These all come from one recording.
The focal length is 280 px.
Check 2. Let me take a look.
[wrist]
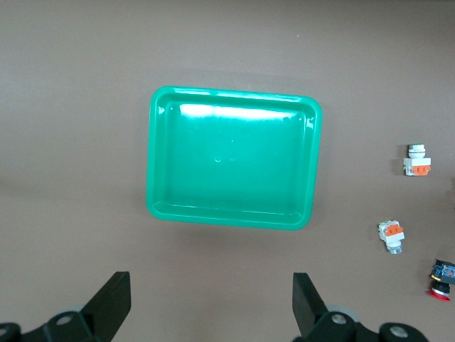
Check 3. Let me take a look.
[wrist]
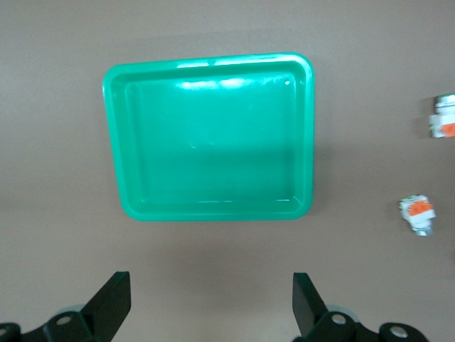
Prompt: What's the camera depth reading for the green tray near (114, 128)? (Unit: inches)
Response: Somewhere near 17.9 inches.

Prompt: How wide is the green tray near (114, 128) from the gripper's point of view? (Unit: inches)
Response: That'd be about 13.0 inches.

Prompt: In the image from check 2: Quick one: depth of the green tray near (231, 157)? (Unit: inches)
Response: About 22.4 inches from the camera.

